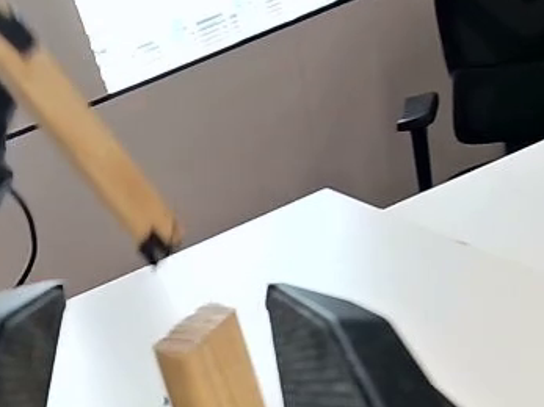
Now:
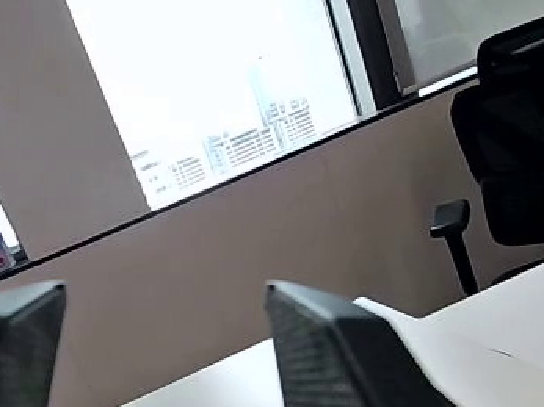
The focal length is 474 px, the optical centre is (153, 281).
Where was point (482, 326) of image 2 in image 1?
[443, 215]
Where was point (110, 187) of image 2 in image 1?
[63, 61]
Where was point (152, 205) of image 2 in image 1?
[110, 88]
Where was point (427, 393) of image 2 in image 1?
on the gripper
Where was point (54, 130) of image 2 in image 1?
out of view
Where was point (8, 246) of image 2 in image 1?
out of view
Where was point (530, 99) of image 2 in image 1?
out of view
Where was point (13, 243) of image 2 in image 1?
out of view
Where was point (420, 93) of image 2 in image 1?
out of view
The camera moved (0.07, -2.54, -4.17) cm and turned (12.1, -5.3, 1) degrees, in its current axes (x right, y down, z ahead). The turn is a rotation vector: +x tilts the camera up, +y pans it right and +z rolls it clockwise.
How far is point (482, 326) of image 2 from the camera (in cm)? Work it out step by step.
In image 1: (443, 215)
Lens distortion: small
Corrected for the turn = (443, 215) rotated by (-12.1, 5.3, -1) degrees = (504, 309)
Disparity in x = 504 - 482 = 22 px
Pixels from centre = 504 - 153 = 351 px
Depth = (focal length * move right - pixels from centre * move ahead) / disparity = (474 * 0.07 - 351 * (-4.17)) / 22 = (33.18 - (-1463.67)) / 22 = 1496.85 / 22 = 68.0 cm
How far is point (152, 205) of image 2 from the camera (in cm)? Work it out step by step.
In image 1: (110, 88)
Lens distortion: small
Corrected for the turn = (110, 88) rotated by (-12.1, 5.3, -1) degrees = (153, 198)
Disparity in y = 198 - 205 = -7 px, too small to triangulate
Estimated depth ~ 188.4 cm
